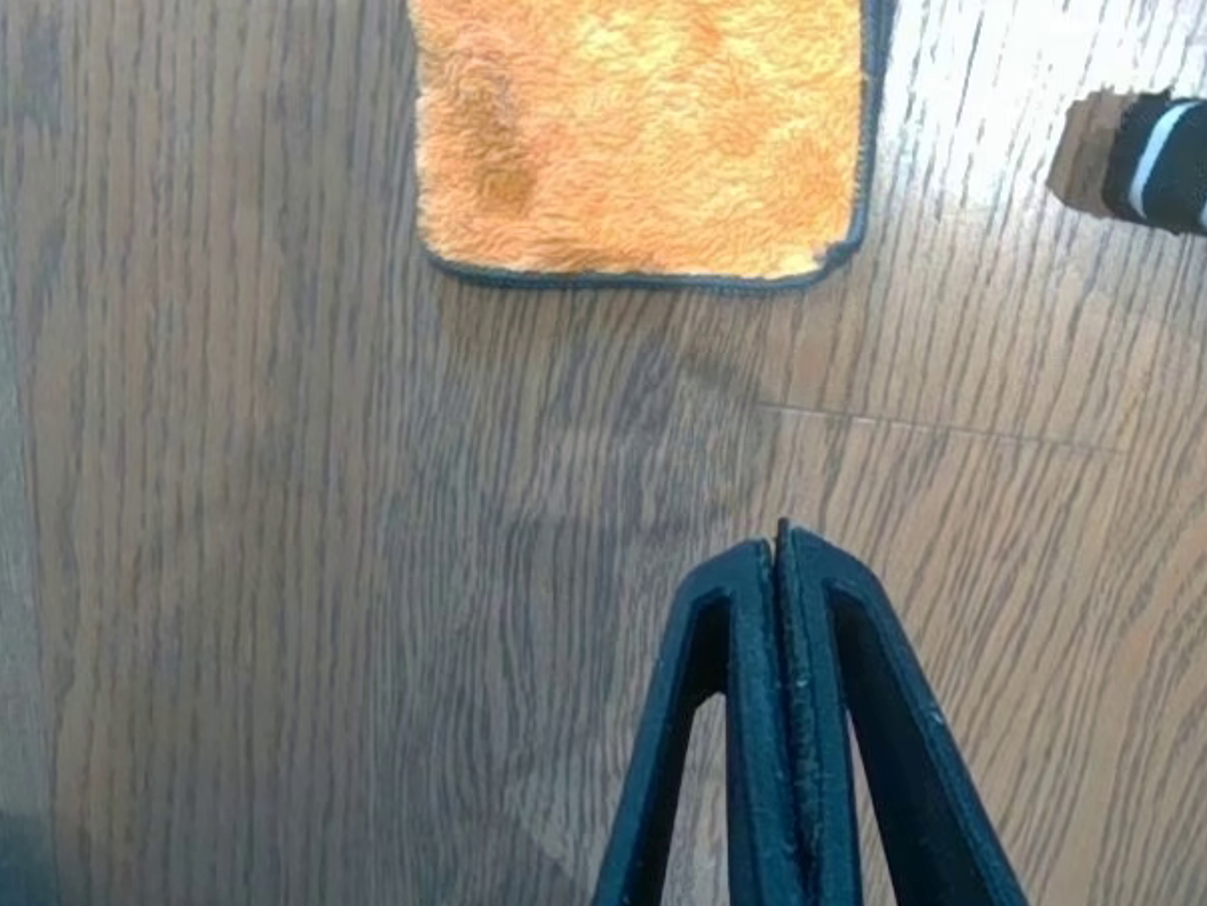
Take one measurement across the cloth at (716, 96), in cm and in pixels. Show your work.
True size ≈ 14.1 cm
Opposite edges: (418, 96), (879, 96)
Size in pixels = 879 − 418 = 461 px
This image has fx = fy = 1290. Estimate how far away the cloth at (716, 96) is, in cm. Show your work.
Depth = focal length × true size / size in pixels = 1290 × 14.1 / 461 = 39.5 cm
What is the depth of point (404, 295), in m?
0.424
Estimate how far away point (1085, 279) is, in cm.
41.3
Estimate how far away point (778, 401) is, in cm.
43.0
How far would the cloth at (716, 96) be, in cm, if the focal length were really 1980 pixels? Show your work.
Depth = focal length × true size / size in pixels = 1980 × 14.1 / 461 = 60.6 cm
